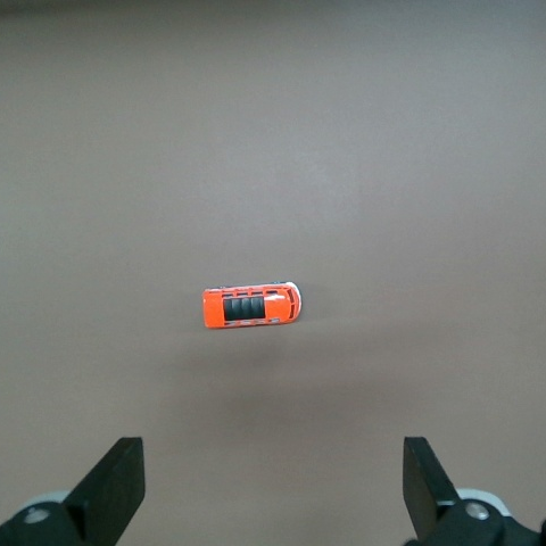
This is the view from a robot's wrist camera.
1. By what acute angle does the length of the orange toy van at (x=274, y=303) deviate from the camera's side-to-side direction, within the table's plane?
4°
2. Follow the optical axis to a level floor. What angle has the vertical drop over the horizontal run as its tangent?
84°
